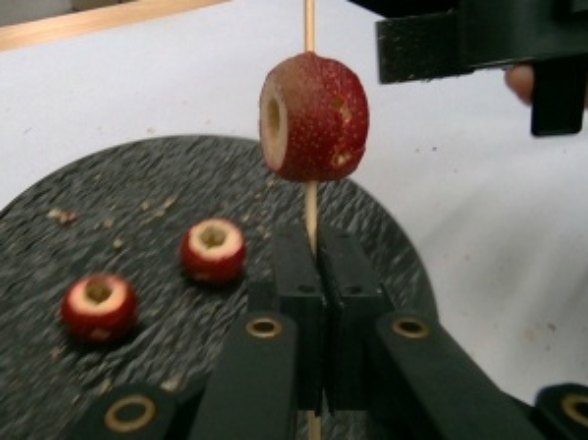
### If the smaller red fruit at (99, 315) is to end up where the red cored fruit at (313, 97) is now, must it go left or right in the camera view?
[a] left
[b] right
[b] right

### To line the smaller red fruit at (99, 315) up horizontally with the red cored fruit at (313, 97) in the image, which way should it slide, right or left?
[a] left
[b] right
[b] right

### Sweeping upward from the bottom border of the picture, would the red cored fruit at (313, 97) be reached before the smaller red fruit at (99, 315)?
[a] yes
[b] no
[b] no

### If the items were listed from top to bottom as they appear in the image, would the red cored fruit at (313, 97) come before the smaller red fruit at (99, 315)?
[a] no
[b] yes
[b] yes

